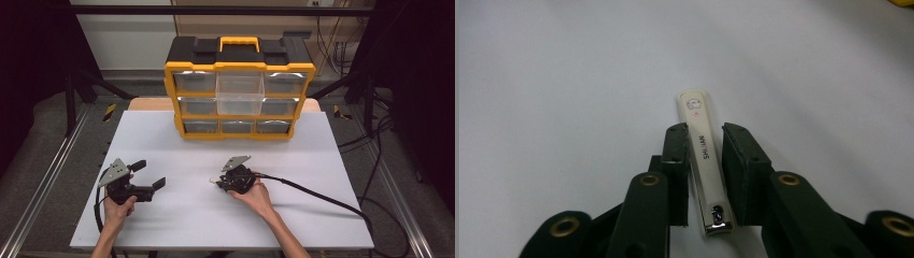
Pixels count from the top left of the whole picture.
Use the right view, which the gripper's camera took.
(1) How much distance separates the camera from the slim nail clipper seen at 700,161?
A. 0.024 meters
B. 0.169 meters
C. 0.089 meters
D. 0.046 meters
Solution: C.
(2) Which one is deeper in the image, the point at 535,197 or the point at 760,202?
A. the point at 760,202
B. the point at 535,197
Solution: B.
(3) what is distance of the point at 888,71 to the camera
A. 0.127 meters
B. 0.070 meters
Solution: A.
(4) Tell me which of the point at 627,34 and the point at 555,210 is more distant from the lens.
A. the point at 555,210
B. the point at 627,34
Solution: B.
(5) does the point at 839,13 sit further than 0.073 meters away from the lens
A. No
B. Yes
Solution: B.
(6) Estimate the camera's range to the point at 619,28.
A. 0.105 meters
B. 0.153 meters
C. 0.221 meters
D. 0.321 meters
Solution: B.
